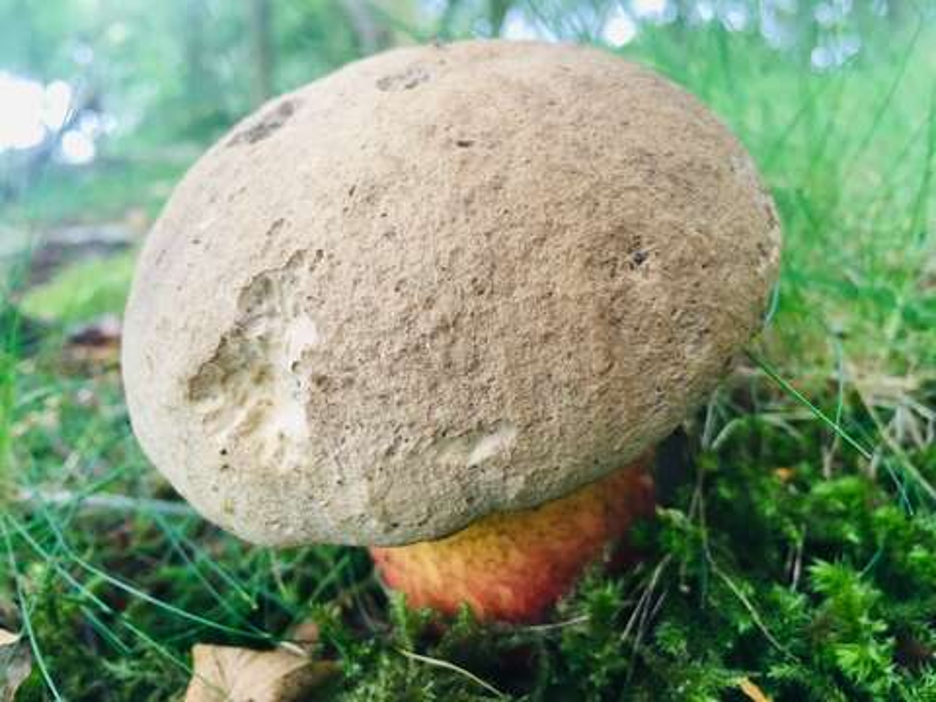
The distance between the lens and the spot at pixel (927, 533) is 25.0 cm.
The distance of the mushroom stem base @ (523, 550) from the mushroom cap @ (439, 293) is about 7.1 cm.
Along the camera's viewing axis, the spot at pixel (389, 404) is 20.0 cm out.
